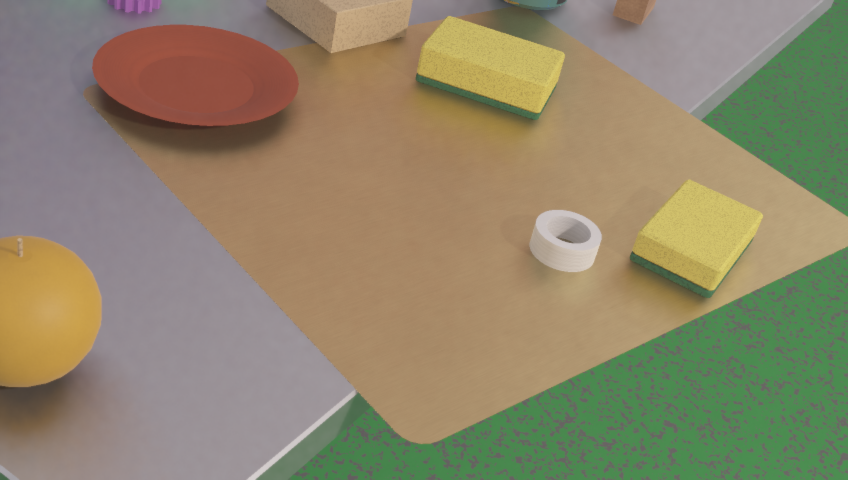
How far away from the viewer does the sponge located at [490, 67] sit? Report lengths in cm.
It's about 93.7 cm away.
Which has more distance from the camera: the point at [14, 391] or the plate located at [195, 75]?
The plate located at [195, 75].
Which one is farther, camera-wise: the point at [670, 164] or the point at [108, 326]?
The point at [670, 164] is the more distant one.
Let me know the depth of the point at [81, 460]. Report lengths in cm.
It's 57.5 cm away.
